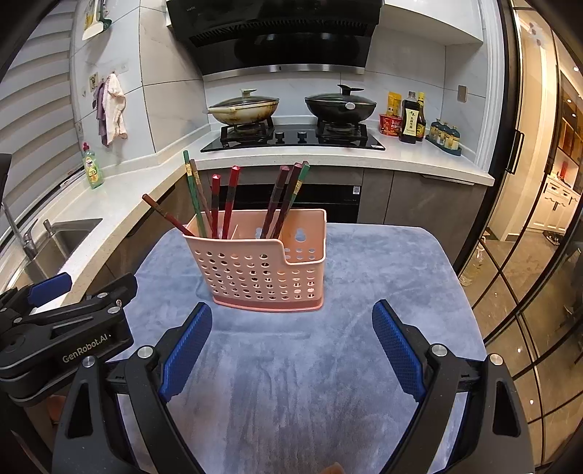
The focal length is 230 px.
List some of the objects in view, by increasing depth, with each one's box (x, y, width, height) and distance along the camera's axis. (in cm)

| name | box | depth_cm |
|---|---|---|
| chopstick | [270, 163, 33, 75] | 18.6 |
| chopstick | [222, 165, 19, 74] | 19.5 |
| chopstick | [260, 166, 30, 72] | 19.6 |
| pink plastic basket | [184, 209, 142, 103] | 29.3 |
| black wok | [305, 84, 71, 40] | 76.2 |
| dish soap bottle | [399, 91, 20, 53] | 81.1 |
| dish soap bottle | [416, 92, 11, 49] | 91.1 |
| black gas stove | [201, 118, 184, 34] | 92.7 |

